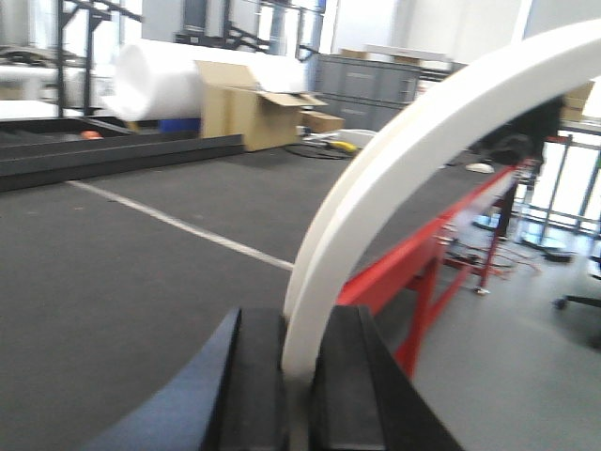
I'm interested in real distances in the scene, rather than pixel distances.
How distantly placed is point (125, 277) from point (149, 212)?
0.301 metres

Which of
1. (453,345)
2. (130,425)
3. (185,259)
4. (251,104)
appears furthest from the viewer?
(453,345)

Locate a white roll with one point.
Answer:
(161, 75)

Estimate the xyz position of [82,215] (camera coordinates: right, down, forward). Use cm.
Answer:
(-45.2, 2.2, 101.1)

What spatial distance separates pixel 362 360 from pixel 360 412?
1.3 centimetres

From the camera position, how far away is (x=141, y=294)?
75.3 cm

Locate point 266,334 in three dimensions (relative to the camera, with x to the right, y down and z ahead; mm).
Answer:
(-5, 26, 92)

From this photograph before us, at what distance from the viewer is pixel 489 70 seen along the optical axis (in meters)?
0.085

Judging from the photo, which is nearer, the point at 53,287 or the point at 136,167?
the point at 53,287

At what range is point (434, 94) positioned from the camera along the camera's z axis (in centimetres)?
9.5

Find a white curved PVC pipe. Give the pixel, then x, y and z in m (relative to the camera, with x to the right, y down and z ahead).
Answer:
(422, 132), at (0.023, -0.013, 0.081)

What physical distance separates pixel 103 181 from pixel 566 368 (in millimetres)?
2934

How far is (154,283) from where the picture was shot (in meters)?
0.792

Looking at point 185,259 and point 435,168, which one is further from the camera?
point 185,259

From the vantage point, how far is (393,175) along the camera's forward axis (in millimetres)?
79

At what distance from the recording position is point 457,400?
2.466 metres

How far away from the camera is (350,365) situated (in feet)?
0.265

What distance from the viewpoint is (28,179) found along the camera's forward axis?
1.161m
